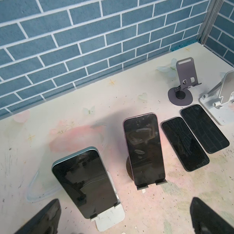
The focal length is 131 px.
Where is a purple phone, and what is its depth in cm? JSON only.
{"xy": [144, 150], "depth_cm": 26.8}
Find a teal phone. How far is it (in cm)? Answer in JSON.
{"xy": [83, 182], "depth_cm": 21.4}
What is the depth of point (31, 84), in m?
0.434
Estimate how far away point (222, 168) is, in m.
0.340
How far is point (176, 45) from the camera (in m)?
0.595
